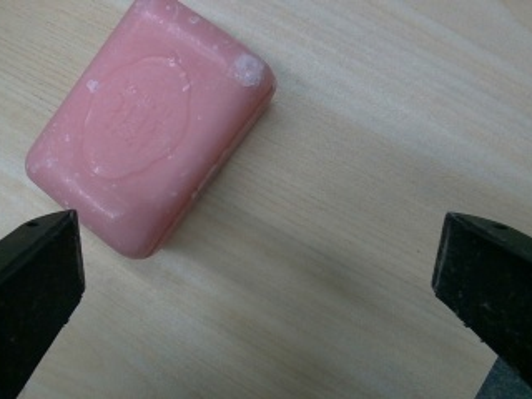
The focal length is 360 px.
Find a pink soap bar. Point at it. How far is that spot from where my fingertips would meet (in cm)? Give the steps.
Where the fingertips would meet: at (252, 220), depth ≈ 11.2 cm
Pink soap bar: at (163, 103), depth ≈ 10.9 cm
Ahead = object depth − fingertip depth = 10.9 − 11.2 = -0.3 cm
Right of the fingertips ≈ -2.7 cm
Down from the fingertips ≈ -3.5 cm
Distance = √(ahead² + right² + down²) = √((-0.3)² + (-2.7)² + (-3.5)²) = 4.4 cm
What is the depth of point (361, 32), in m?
0.132
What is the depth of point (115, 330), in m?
0.141
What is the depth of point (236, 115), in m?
0.109
